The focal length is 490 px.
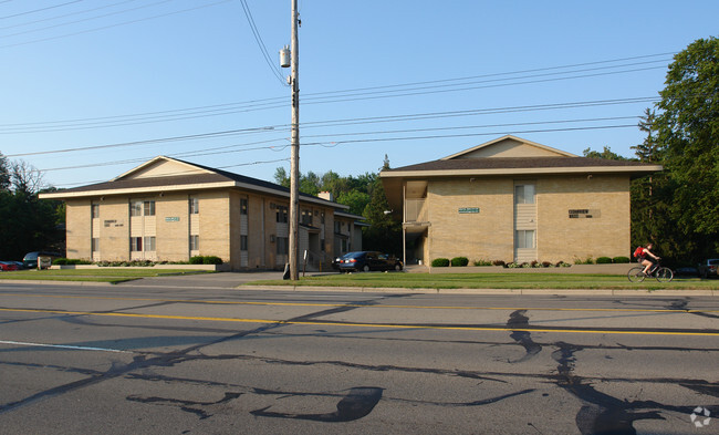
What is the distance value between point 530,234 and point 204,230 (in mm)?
22905

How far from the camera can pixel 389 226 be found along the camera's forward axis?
7056 centimetres

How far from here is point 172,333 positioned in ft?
28.8

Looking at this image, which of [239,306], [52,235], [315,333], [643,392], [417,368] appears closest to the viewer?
[643,392]

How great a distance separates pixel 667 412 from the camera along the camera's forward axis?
182 inches

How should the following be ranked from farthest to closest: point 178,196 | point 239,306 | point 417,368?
point 178,196, point 239,306, point 417,368

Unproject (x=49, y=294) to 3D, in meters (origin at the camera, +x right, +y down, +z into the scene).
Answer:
(-10.35, 2.58, 16.41)

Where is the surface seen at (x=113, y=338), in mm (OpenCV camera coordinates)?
(-4232, 2073, 8453)

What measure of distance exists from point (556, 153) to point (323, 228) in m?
24.6

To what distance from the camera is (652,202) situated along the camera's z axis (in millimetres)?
47312

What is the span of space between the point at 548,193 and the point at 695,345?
25339mm

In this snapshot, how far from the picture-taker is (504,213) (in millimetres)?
31531

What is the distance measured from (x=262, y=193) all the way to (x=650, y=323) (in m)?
33.1

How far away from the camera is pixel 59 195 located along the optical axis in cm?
4116

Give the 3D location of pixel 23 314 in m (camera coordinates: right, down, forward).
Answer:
(-7.79, 2.26, 11.41)

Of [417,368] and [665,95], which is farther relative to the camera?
[665,95]

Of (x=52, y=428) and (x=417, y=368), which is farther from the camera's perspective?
(x=417, y=368)

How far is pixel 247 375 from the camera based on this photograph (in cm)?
603

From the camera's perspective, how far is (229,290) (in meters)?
19.2

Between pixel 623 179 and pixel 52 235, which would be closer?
pixel 623 179

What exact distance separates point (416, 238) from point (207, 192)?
25.5m

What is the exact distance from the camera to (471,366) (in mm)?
6270

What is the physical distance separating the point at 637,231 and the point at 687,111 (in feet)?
50.6
